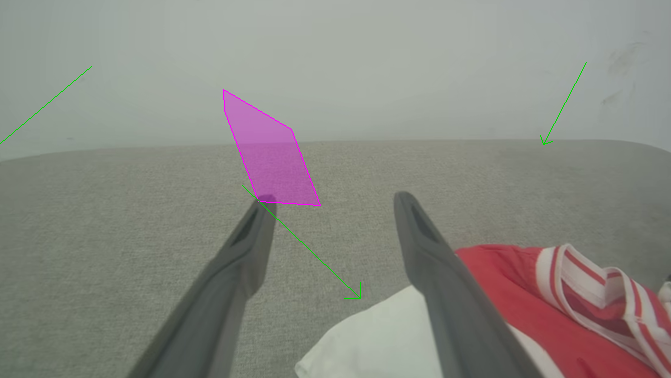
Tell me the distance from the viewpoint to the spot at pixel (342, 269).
228 mm
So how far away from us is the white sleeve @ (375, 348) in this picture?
181 mm
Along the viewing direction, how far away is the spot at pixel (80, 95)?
508 mm
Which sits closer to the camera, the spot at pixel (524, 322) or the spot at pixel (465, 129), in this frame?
The spot at pixel (524, 322)
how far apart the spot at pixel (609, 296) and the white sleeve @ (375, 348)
159 mm
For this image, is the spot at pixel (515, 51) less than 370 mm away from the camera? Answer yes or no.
No
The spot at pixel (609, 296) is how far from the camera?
183 mm
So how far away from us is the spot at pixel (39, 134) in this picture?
538 mm
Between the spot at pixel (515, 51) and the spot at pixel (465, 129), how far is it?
176 mm
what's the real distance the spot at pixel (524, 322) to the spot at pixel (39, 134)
773 mm
